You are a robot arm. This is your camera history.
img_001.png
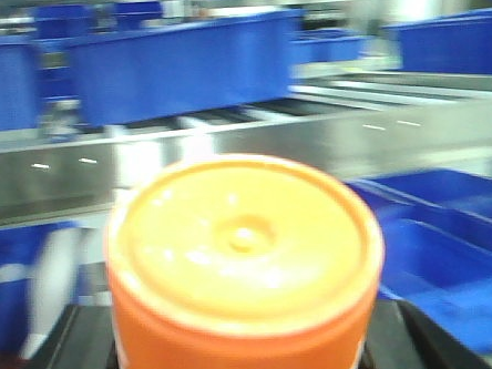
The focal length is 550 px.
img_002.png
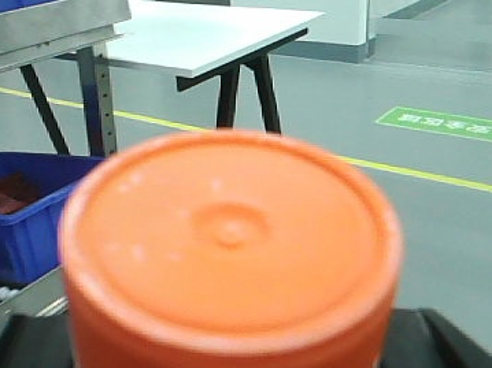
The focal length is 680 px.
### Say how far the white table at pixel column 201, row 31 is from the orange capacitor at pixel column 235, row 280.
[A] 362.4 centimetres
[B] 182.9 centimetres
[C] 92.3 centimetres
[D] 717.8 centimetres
B

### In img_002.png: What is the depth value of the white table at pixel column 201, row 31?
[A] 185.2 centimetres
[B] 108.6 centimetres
A

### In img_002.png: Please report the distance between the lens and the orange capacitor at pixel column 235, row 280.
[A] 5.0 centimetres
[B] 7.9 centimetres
B

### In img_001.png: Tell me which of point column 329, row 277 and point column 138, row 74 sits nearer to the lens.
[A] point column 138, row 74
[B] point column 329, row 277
B

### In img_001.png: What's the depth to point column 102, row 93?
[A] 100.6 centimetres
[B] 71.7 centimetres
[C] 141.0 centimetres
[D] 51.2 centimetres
A

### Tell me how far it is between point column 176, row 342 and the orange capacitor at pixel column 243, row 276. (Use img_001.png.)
1.4 centimetres

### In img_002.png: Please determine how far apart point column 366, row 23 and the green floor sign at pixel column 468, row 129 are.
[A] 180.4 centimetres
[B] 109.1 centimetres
B

